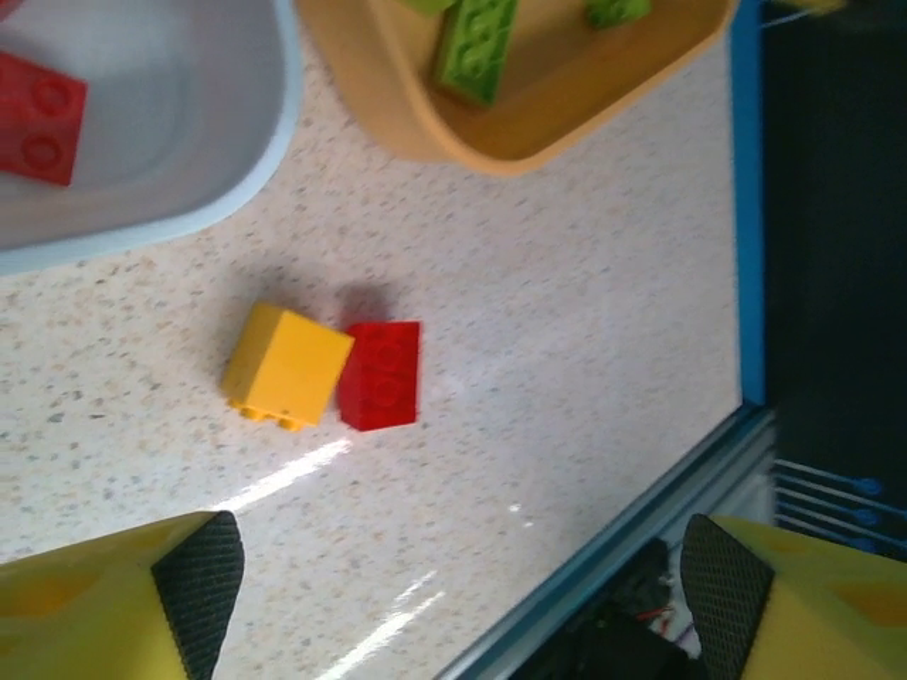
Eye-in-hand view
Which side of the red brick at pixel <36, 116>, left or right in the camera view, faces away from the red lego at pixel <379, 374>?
left
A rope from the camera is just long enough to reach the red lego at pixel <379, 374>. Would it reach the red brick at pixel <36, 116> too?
yes
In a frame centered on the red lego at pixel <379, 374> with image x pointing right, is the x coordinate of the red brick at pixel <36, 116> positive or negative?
negative
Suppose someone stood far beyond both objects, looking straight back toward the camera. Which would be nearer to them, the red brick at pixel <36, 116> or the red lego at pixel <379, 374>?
the red lego
